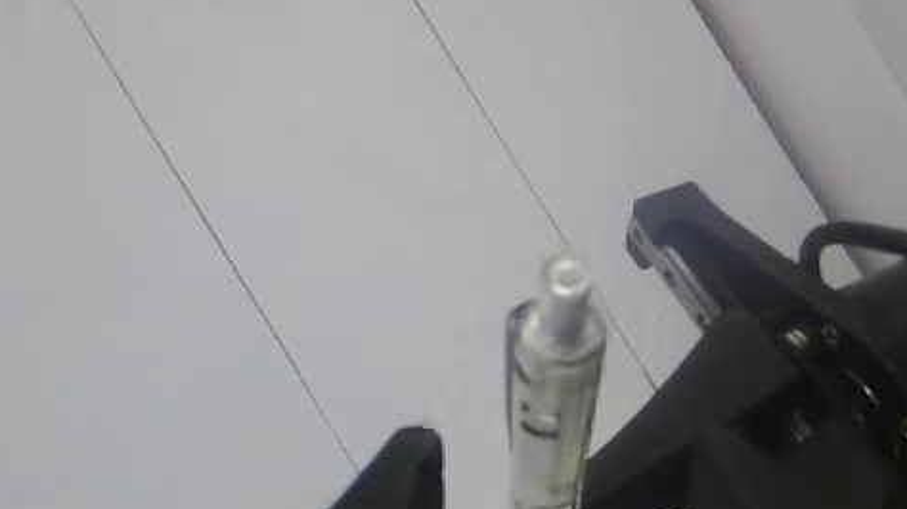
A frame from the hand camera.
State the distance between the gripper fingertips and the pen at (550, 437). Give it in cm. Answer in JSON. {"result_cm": 0.7}
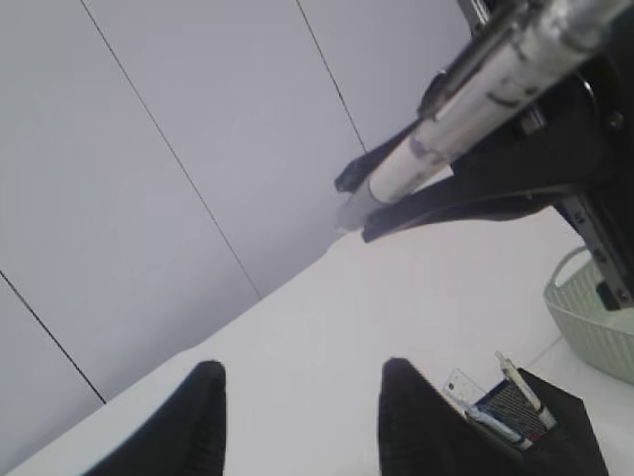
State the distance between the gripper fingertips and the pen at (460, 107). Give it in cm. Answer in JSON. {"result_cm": 7.5}
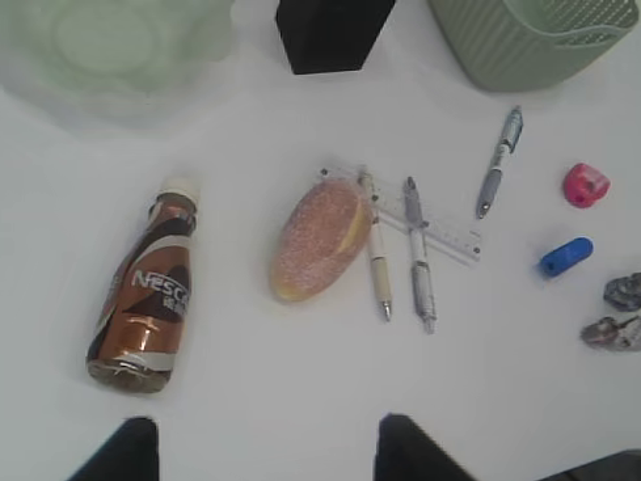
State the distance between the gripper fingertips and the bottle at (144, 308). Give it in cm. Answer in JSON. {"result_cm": 31.6}
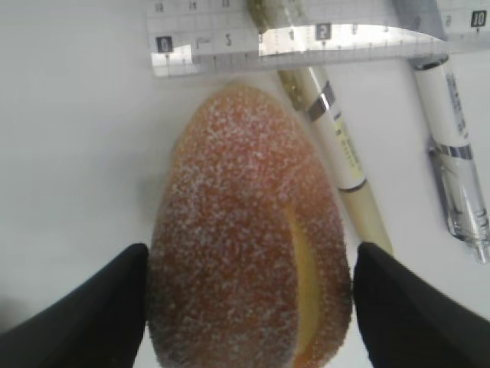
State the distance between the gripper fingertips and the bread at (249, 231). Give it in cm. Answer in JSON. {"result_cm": 3.3}
